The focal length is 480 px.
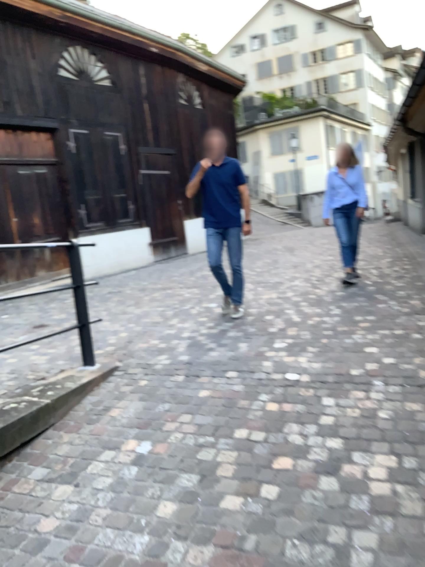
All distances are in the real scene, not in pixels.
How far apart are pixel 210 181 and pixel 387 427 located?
2.95 m

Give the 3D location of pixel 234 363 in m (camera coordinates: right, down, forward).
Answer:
(0.17, 0.64, 3.56)

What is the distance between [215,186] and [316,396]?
2482 mm

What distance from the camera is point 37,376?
3.57m

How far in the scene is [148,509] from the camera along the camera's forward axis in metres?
2.06

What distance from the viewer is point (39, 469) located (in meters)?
2.48

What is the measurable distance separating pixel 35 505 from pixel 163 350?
1.90 meters

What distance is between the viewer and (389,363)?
320 centimetres

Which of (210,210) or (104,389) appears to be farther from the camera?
(210,210)

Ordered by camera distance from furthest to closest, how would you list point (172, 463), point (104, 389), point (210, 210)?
point (210, 210) → point (104, 389) → point (172, 463)

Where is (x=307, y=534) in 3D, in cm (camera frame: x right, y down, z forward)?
(36, 96, 179)

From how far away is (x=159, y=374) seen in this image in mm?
3488

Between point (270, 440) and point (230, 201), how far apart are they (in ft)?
8.79

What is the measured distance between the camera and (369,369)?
3121mm

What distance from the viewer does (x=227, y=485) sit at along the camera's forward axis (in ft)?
7.06

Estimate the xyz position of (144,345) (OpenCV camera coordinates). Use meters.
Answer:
(-0.59, 0.59, 4.15)

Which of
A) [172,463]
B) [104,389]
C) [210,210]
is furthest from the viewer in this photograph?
[210,210]

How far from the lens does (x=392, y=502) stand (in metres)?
1.91

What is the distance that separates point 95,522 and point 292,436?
3.41 ft

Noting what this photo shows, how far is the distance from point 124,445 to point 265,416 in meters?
0.80

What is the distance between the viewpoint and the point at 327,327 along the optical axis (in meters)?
4.14
